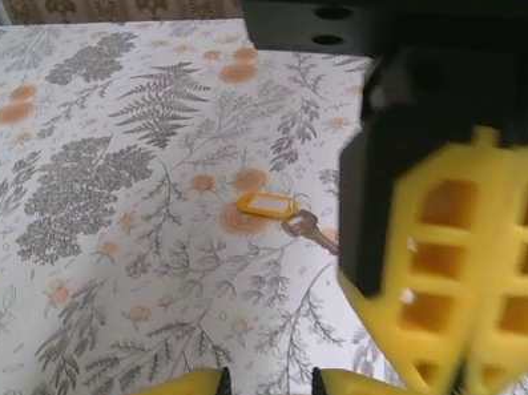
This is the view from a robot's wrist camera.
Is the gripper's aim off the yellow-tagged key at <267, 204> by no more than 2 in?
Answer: No.
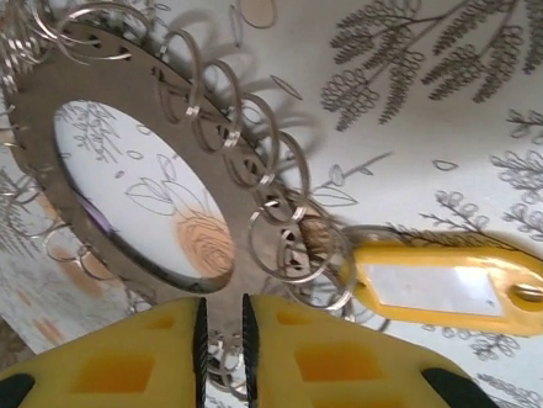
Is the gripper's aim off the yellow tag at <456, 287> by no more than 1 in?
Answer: No.
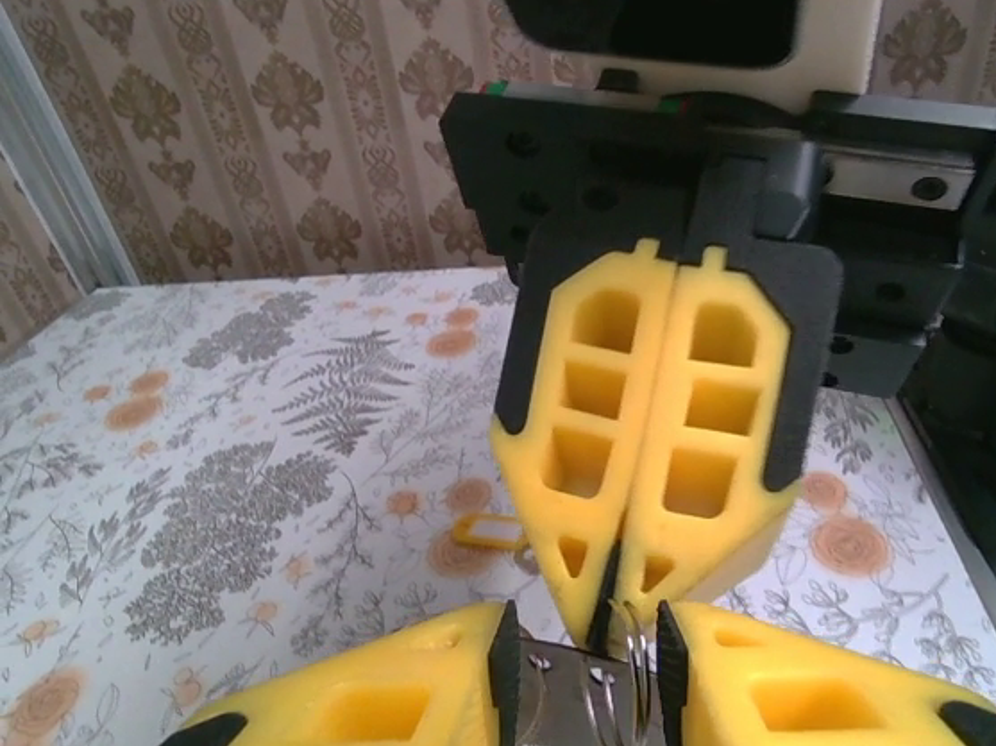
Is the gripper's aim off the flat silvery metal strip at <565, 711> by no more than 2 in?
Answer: Yes.
